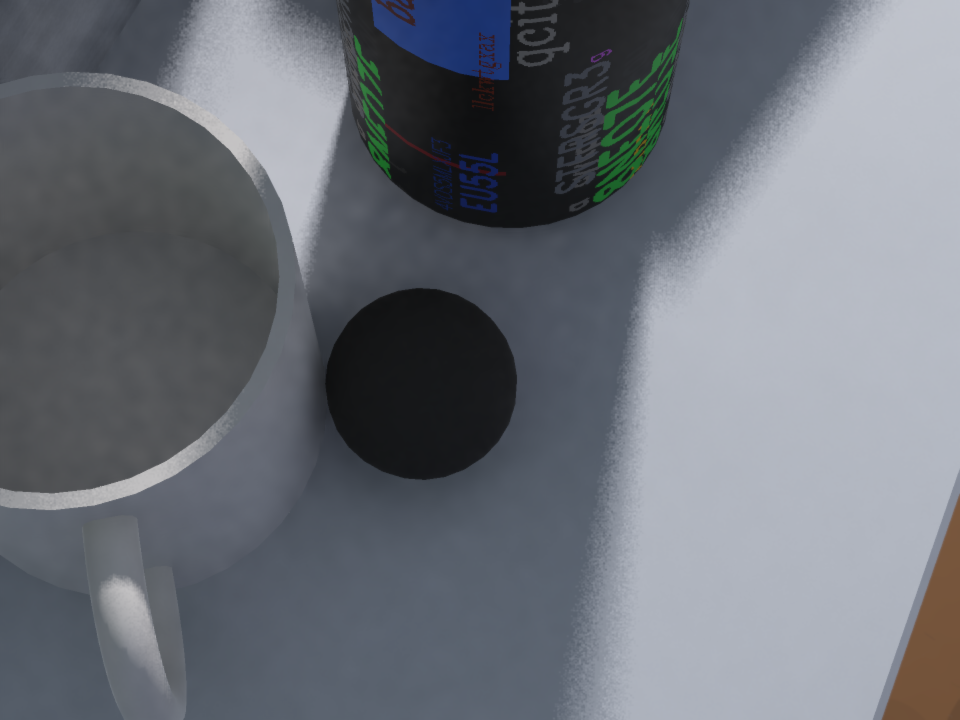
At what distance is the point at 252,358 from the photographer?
1.383 feet

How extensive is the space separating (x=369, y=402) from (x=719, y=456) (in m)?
0.082

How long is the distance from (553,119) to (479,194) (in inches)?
1.55

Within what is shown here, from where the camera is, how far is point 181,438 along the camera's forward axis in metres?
0.416

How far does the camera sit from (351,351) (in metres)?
0.390

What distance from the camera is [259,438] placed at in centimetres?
36.0

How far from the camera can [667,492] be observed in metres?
0.416

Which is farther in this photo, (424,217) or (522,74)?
(424,217)

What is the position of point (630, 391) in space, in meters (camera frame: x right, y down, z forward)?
(0.033, 0.007, 0.423)

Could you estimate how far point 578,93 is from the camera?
371 millimetres

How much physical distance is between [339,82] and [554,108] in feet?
0.290

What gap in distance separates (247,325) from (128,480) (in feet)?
0.296

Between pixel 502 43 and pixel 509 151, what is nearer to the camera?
pixel 502 43

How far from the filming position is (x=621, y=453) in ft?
1.375

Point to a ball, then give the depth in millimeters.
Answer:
(421, 383), 383 millimeters

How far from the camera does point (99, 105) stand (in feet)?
1.216

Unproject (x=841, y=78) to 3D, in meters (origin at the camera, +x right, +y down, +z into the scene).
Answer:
(0.083, -0.065, 0.447)

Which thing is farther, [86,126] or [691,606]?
[691,606]
